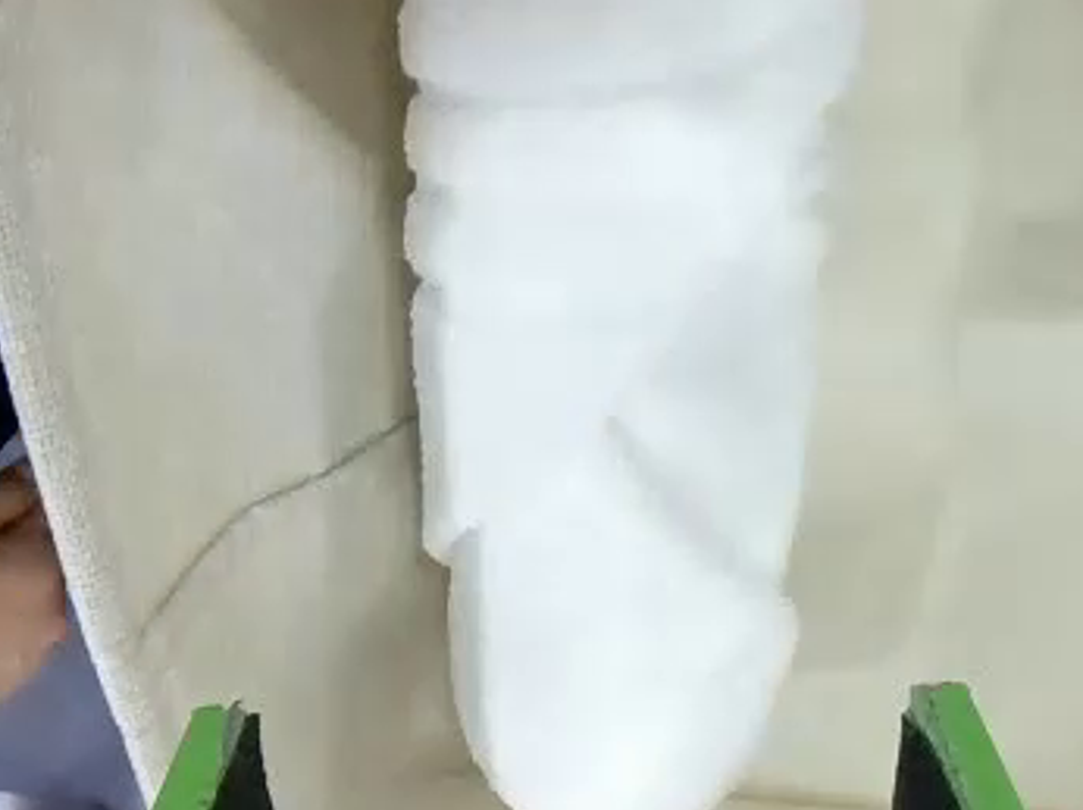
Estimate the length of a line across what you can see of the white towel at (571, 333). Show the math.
Real size ~ 7.6 cm
Edges: (414, 333), (812, 333)
Size in pixels = 812 - 414 = 398 px
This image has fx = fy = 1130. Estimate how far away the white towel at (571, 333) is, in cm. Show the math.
Depth = focal length * real size / size in pixels = 1130 * 7.6 / 398 = 21.6 cm
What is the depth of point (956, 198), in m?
0.240
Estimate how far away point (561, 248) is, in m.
0.191
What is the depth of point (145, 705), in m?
0.188
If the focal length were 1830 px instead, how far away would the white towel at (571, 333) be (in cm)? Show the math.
Depth = focal length * real size / size in pixels = 1830 * 7.6 / 398 = 34.9 cm
